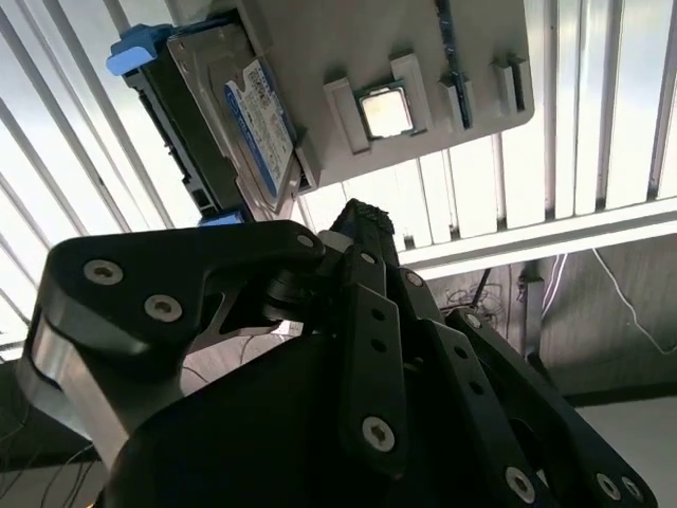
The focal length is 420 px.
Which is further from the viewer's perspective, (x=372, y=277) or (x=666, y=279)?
(x=666, y=279)

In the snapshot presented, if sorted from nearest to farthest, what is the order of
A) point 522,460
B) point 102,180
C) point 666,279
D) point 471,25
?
point 522,460 → point 471,25 → point 102,180 → point 666,279

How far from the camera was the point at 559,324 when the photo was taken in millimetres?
1497

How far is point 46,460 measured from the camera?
1906mm

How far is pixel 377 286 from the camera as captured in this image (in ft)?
0.362

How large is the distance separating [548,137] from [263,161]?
228mm

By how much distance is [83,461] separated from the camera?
187.6 centimetres

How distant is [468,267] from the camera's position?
14.92 inches

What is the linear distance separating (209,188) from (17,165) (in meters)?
0.269

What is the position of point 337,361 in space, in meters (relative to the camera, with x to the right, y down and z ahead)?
(0.000, 0.021, 0.079)

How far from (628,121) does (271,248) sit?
325 millimetres

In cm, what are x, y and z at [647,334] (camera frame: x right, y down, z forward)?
(113.4, 30.2, 151.0)

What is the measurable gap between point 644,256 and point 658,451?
29.26 inches

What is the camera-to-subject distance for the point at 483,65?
0.281m

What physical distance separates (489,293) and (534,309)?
0.157 meters

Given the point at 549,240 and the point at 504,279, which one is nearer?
the point at 549,240

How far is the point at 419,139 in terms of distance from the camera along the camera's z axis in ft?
1.013

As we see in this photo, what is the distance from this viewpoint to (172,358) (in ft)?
0.229

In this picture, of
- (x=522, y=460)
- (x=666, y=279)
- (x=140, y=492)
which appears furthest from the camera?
(x=666, y=279)

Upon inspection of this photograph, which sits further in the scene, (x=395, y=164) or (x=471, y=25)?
(x=395, y=164)

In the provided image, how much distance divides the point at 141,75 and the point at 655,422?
2.054m

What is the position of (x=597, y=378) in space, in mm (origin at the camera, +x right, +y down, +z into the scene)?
(1024, 496, 1632)

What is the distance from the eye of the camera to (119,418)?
6.3 centimetres
